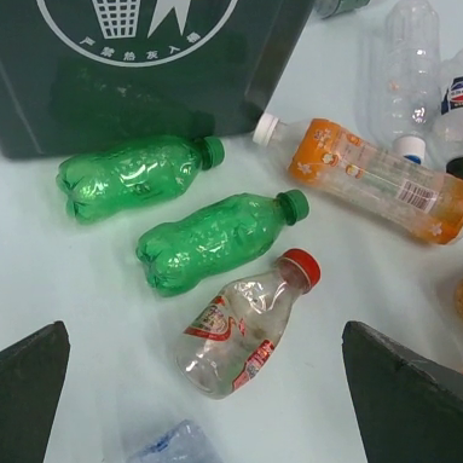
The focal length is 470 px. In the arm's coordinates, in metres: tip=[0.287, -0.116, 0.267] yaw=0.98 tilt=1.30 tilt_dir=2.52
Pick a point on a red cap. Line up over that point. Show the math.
Red cap: pixel (300, 259)
Spot straight below the gripper: (168, 427)
Error right in the picture: about 0.109 m
Error up in the picture: about 0.138 m
Picture right, in the arm's axes = (cos(yaw), sin(yaw)) = (cos(0.98), sin(0.98)) = (0.557, 0.830)
Picture up, in the arm's axes = (-sin(yaw), cos(yaw)) = (-0.830, 0.557)
Move = error right * picture right + error up * picture up = 0.109 * (0.557, 0.830) + 0.138 * (-0.830, 0.557) = (-0.054, 0.167) m
New position = tip + move = (0.287, -0.116) + (-0.054, 0.167) = (0.233, 0.051) m
Distance to move = sqrt((-0.054)^2 + 0.167^2) = 0.176 m
Lined up before the move (within 0.02 m)? 0.176 >= 0.02, so no
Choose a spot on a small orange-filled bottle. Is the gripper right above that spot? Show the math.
Small orange-filled bottle: pixel (432, 204)
Spot straight below the gripper: (168, 427)
Error right in the picture: about 0.232 m
Error up in the picture: about 0.191 m
Picture right, in the arm's axes = (cos(yaw), sin(yaw)) = (cos(0.98), sin(0.98)) = (0.557, 0.830)
Picture up, in the arm's axes = (-sin(yaw), cos(yaw)) = (-0.830, 0.557)
Move = error right * picture right + error up * picture up = 0.232 * (0.557, 0.830) + 0.191 * (-0.830, 0.557) = (-0.029, 0.299) m
New position = tip + move = (0.287, -0.116) + (-0.029, 0.299) = (0.258, 0.183) m
Distance to move = sqrt((-0.029)^2 + 0.299^2) = 0.300 m
Lined up (within 0.02 m)? 0.300 >= 0.02, so no
